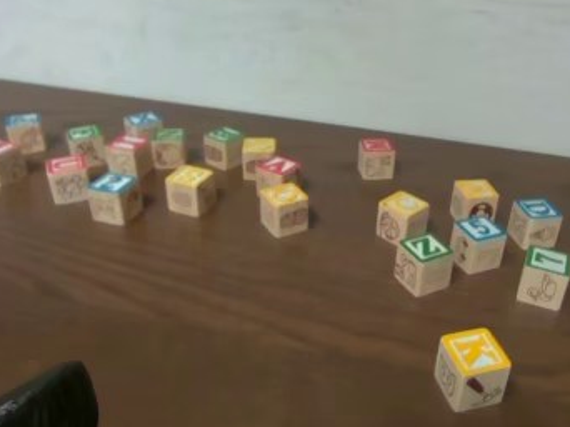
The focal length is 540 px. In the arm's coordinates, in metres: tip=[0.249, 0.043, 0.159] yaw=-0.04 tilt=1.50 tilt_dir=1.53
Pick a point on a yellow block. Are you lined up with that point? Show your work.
Yellow block: at (474, 349)
Spot straight below the gripper: below the image
Error right in the image ≈ 0.071 m
Error up in the image ≈ 0.161 m
Image right, in the arm's axes = (cos(yaw), sin(yaw)) = (cos(-0.04), sin(-0.04)) = (0.999, -0.040)
Image up, in the arm's axes = (-sin(yaw), cos(yaw)) = (0.040, 0.999)
Move = error right × image right + error up × image up = 0.071 × (0.999, -0.040) + 0.161 × (0.040, 0.999) = (0.077, 0.158) m
Target = tip + move = (0.249, 0.043) + (0.077, 0.158) = (0.326, 0.201) m
Length of the move = √(0.077² + 0.158²) = 0.176 m
Lined up (within 0.02 m)? 0.176 ≥ 0.02, so no
